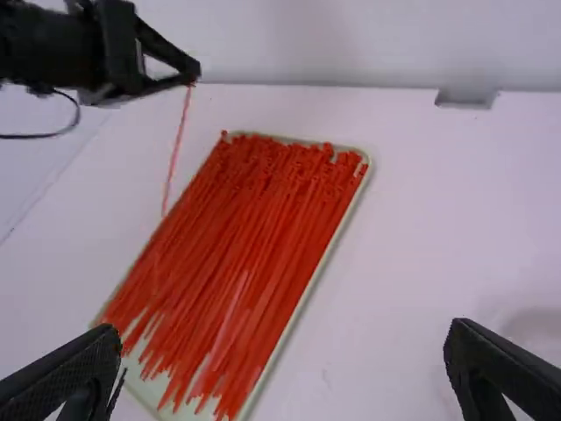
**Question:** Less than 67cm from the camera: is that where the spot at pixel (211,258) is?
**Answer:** yes

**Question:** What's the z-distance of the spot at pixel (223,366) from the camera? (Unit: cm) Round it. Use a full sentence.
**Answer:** The z-distance from the camera to the spot at pixel (223,366) is 35cm.

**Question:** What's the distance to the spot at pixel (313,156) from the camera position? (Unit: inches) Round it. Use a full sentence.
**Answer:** Measured from the camera, the spot at pixel (313,156) is 18in away.

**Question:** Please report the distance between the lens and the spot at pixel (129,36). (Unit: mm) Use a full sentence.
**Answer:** Looking through the camera, the spot at pixel (129,36) is about 264mm away.

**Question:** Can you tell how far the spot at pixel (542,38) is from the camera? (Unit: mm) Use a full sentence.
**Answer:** The range from the camera to the spot at pixel (542,38) is 355mm.

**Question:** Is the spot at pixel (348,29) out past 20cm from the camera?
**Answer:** yes

